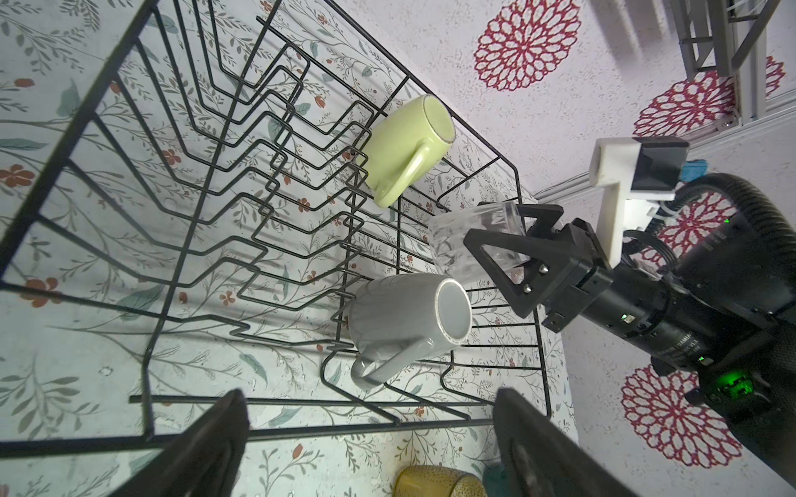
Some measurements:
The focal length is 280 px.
According to the wrist camera, the dish rack near (214, 106) sits relative to the claw's center line at 8.0 cm up.
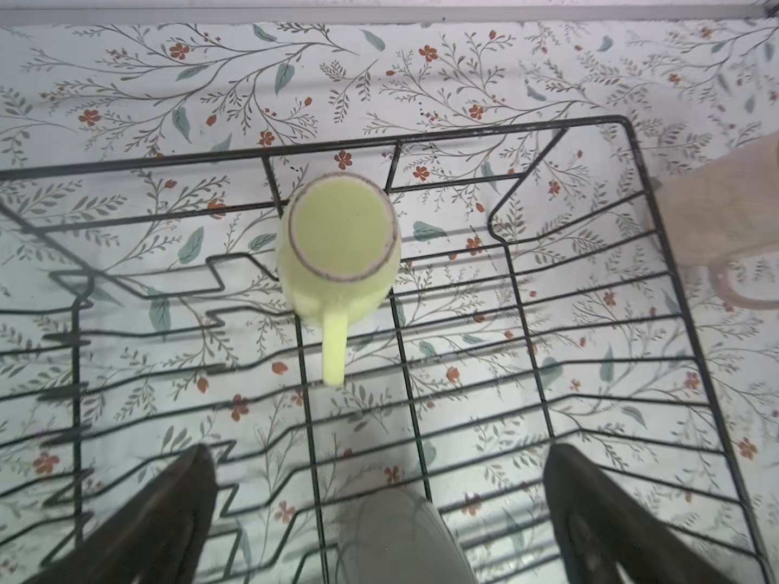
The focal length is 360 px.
According to the wrist camera, the yellow-green mug near (338, 228) sits relative to the claw's center line at 1.8 cm up.
